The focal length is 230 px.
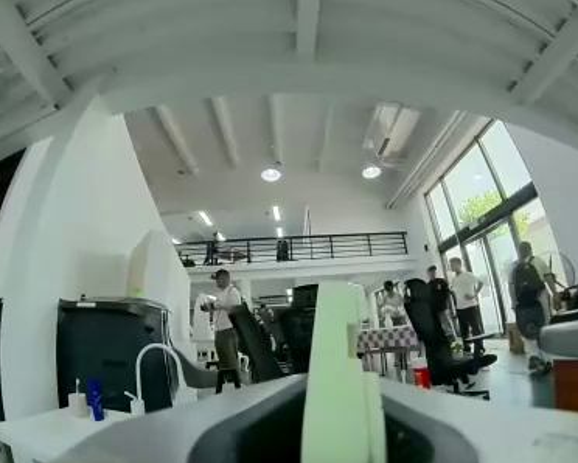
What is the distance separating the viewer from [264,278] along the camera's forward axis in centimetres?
625.2

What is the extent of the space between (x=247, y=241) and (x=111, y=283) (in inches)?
176.74

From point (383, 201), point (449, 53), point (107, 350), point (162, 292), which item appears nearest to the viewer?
point (107, 350)

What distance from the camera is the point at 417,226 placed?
5986mm

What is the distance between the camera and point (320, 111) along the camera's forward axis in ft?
17.59

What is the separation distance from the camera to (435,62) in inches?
52.39

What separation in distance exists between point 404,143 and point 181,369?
6.21 metres

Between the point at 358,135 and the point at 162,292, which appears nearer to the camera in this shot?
the point at 162,292

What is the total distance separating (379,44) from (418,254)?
5.75 m

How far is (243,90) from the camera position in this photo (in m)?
1.41

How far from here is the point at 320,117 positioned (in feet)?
18.12

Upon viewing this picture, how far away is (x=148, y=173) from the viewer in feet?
21.90

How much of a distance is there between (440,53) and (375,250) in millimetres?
5801

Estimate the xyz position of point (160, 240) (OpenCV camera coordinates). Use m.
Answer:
(-1.350, 0.072, 2.349)

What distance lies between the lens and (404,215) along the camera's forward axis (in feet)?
21.73

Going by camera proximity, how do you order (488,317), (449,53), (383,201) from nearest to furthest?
(449,53) < (488,317) < (383,201)

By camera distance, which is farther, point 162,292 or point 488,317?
point 488,317

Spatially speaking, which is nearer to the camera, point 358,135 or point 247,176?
point 358,135

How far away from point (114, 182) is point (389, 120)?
16.638 ft

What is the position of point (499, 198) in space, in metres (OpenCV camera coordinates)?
(3.982, -0.743, 3.460)

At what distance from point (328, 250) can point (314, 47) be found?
5673 mm

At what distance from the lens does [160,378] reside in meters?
1.13

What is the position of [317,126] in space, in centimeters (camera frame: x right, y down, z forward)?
(69.5, -271.8, 579.7)
